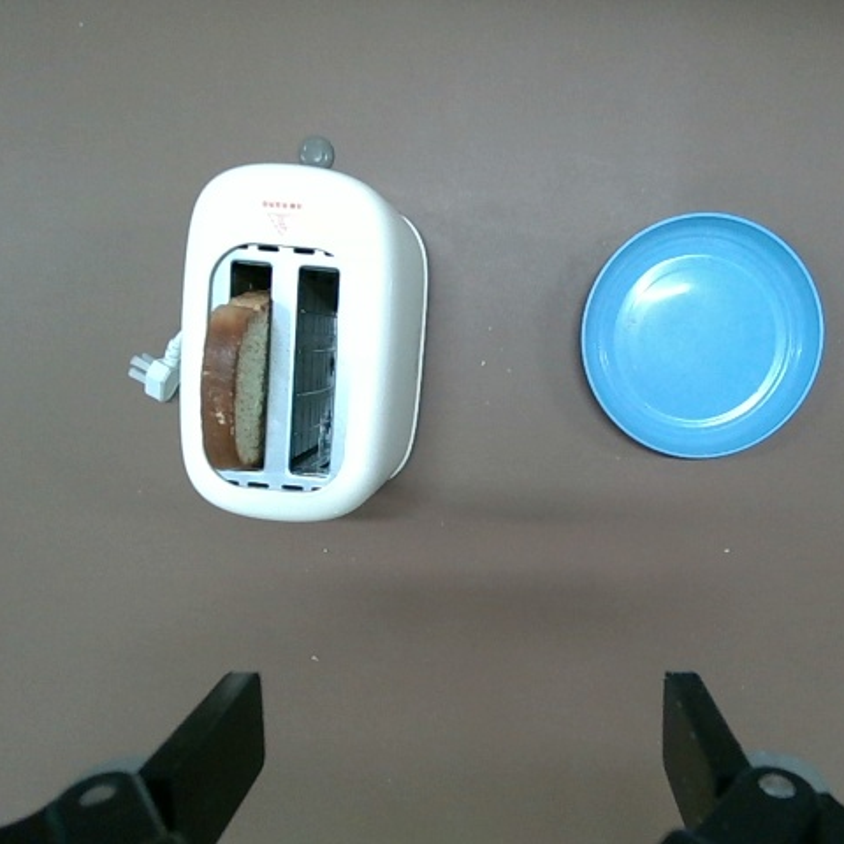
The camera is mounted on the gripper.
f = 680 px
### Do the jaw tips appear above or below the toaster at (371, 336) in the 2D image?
below

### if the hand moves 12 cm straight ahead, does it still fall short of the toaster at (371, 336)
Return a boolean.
true

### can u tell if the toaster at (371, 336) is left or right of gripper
left

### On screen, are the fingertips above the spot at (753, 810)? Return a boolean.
true

